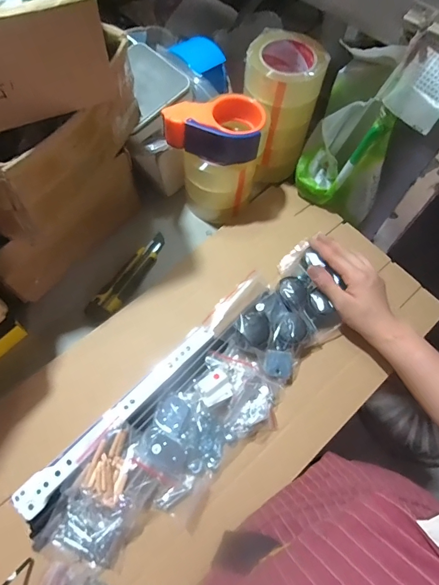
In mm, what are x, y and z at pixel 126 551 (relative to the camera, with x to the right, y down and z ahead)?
(-105, 294, 423)

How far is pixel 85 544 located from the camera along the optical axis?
15.80 inches

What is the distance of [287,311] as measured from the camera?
1.710 feet

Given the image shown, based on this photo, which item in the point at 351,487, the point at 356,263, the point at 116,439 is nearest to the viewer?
the point at 351,487

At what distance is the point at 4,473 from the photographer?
17.98 inches

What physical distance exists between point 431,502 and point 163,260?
1.528 feet

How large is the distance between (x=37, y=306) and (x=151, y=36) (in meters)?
0.56

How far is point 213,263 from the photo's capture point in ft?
1.92

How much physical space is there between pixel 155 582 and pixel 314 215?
55.3 centimetres

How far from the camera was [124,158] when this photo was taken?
0.56 meters

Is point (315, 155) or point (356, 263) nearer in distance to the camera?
point (356, 263)

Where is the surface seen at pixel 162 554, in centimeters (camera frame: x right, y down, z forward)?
(-6.6, 30.3, 43.2)

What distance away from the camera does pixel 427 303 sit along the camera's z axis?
0.58 m

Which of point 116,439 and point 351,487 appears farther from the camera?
point 116,439

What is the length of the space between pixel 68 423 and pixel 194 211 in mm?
385

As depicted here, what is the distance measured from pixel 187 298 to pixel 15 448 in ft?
0.96

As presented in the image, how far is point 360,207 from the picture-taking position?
0.69 metres

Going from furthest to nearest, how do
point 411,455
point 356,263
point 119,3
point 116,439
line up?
point 411,455
point 119,3
point 356,263
point 116,439

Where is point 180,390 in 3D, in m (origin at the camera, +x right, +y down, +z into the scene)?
(-0.050, 0.124, 0.474)

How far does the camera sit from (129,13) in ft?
2.83

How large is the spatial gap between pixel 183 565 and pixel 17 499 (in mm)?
203

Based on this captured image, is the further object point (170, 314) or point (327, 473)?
point (170, 314)

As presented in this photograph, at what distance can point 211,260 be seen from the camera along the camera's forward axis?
0.59m
